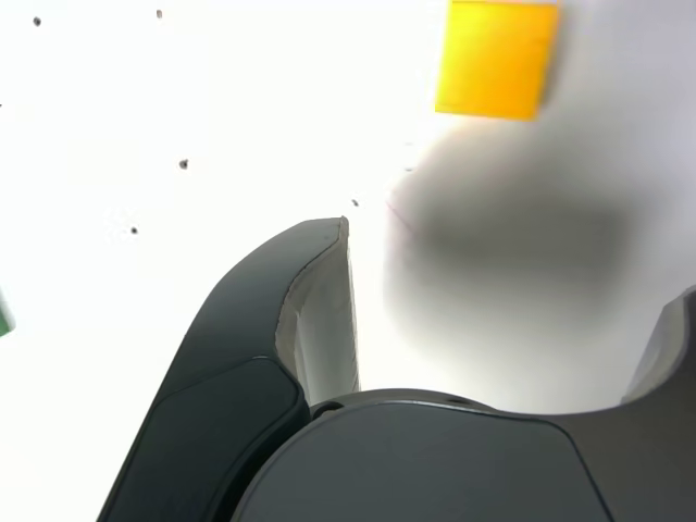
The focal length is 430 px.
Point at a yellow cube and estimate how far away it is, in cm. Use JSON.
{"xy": [497, 58], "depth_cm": 16.5}
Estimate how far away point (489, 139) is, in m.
0.21
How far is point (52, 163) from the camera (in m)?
0.26
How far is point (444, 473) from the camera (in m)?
0.05
